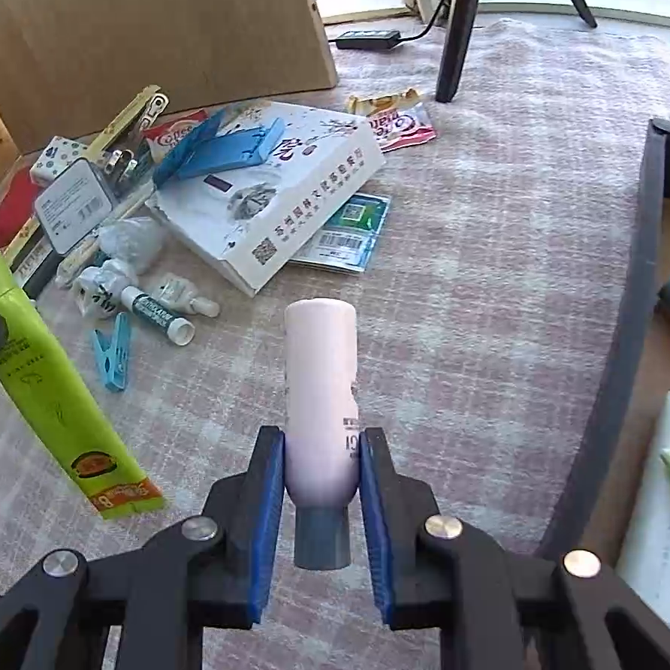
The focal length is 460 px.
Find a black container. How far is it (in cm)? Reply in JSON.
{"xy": [650, 239], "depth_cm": 15.6}
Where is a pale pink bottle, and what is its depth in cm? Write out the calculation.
Location: (319, 375)
Edges: (285, 434), (358, 434)
Size in pixels = 358 - 285 = 73 px
True size ~ 1.9 cm
Distance from the camera = focal length * true size / size in pixels = 460 * 1.9 / 73 = 12.0 cm
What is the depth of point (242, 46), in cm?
35.0
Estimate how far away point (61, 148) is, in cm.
38.9
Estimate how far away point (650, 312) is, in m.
0.14
